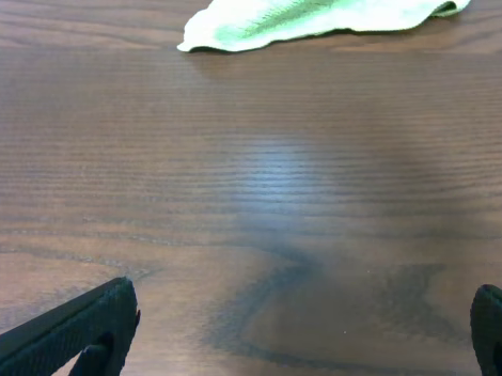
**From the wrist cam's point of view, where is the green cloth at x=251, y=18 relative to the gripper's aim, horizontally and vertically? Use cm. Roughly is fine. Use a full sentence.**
Centering the claw on the green cloth means moving it 4 cm left and 8 cm up.

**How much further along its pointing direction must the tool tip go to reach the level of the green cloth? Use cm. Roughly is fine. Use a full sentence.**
The along-axis distance from the fingertips to the green cloth works out to 22 cm.

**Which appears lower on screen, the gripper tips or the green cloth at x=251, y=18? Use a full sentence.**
The gripper tips are lower in the image.

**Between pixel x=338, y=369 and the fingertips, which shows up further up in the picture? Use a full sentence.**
In the picture, the fingertips appear further up.

